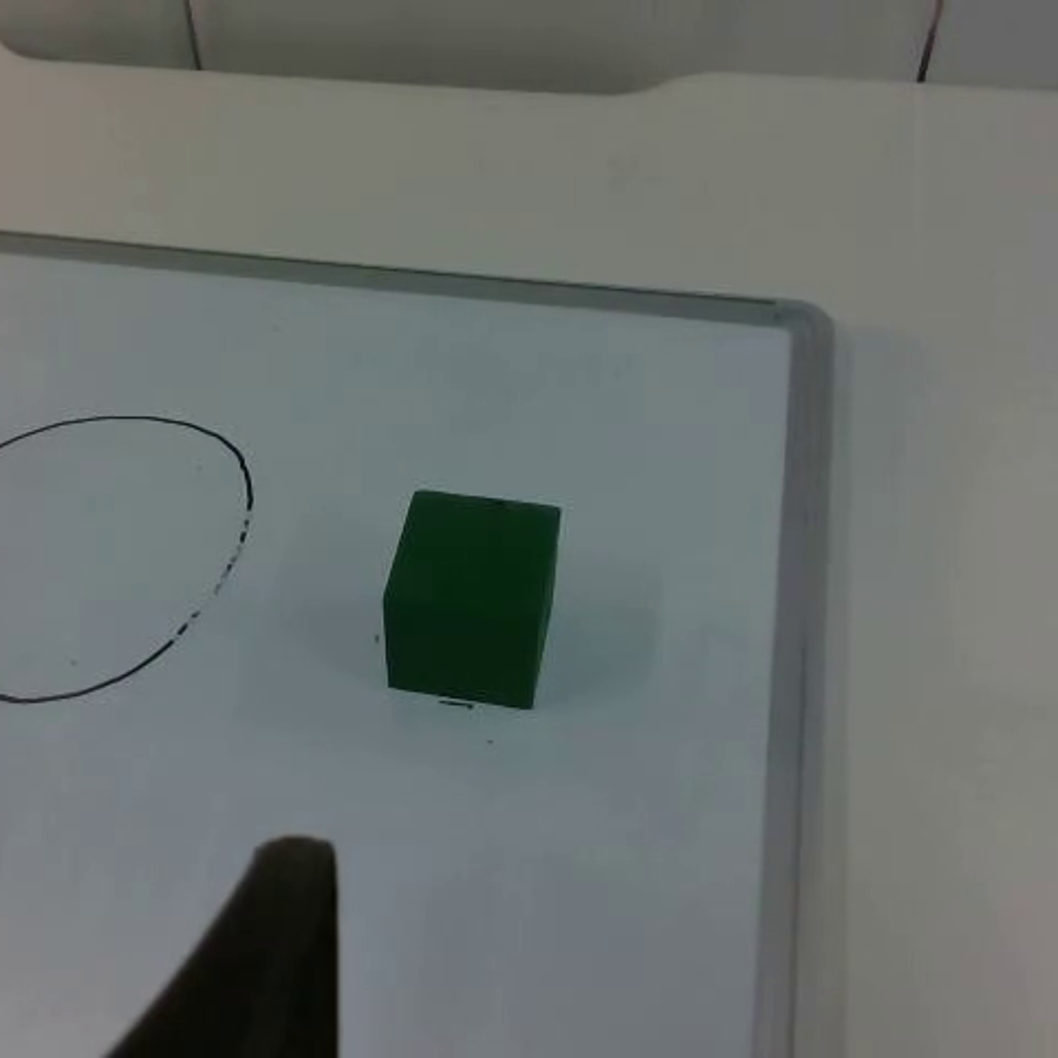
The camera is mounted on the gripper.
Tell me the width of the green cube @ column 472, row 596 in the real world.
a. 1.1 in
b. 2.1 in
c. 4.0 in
b. 2.1 in
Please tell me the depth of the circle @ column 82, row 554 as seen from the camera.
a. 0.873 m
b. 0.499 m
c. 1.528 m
b. 0.499 m
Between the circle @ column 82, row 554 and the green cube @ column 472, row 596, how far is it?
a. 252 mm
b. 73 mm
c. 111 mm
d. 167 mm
d. 167 mm
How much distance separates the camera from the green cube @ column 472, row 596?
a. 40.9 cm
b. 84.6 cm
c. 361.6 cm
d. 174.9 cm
a. 40.9 cm
